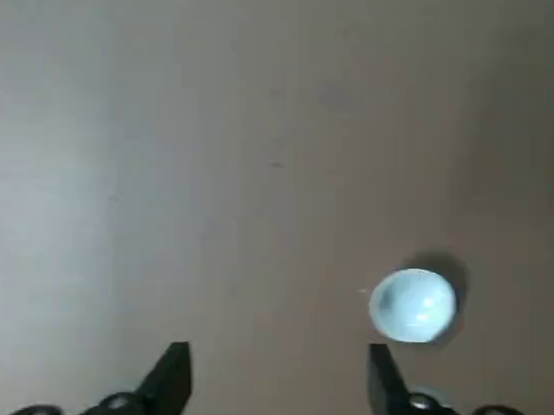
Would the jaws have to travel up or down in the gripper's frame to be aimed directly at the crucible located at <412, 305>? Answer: down
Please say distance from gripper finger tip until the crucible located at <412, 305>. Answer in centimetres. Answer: 19.9
